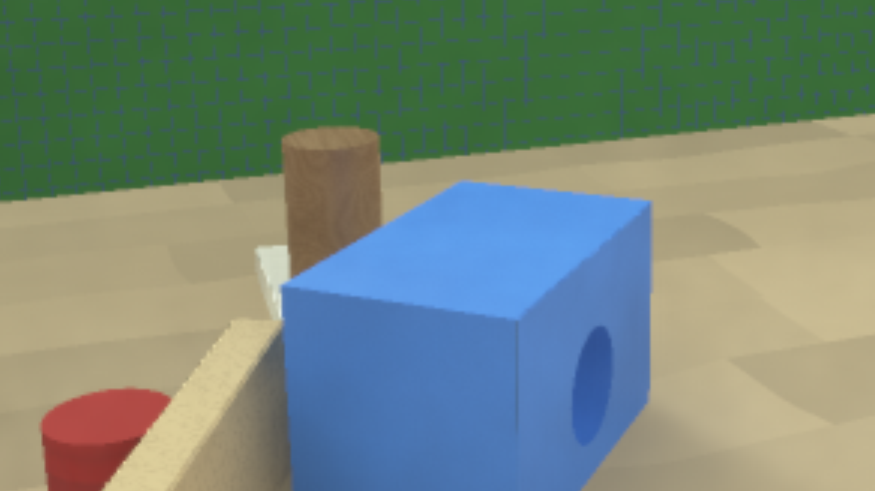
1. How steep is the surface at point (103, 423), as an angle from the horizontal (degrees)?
0
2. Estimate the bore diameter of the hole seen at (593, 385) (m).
0.030
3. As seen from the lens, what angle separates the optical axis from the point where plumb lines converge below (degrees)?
72
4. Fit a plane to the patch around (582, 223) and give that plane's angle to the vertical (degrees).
90
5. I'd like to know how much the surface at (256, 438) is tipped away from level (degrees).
90
